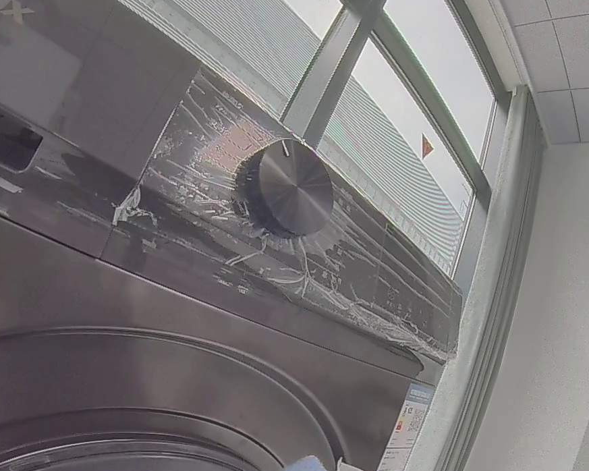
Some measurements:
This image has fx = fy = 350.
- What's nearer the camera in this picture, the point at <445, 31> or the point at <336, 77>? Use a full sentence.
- Between the point at <445, 31> and the point at <336, 77>, the one more in the foreground is the point at <336, 77>.
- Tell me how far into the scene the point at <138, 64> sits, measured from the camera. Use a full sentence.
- The camera sees the point at <138, 64> at a depth of 16.1 cm.
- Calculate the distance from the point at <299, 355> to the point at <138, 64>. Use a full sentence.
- The distance from the point at <299, 355> to the point at <138, 64> is 20.0 cm.
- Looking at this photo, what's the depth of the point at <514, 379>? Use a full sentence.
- In this image, the depth of the point at <514, 379> is roughly 196.4 cm.
